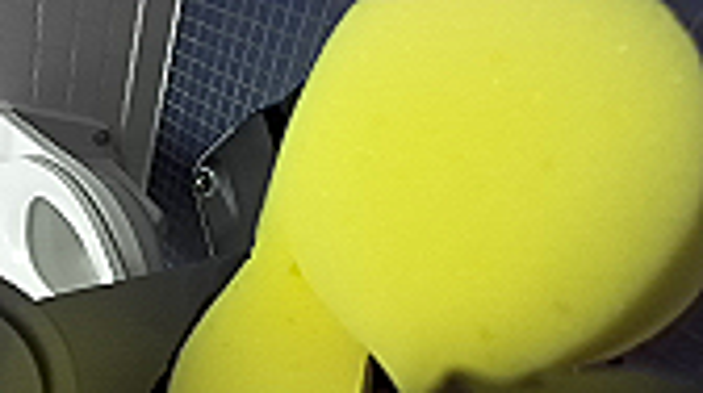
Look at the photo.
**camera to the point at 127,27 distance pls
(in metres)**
1.001 m

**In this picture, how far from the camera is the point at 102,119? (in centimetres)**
105.5 cm

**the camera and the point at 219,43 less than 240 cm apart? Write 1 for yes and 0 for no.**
1

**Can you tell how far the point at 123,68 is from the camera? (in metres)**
1.039 m

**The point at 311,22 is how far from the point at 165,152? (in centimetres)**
66.3 cm

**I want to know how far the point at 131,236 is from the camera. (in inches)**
25.9 in

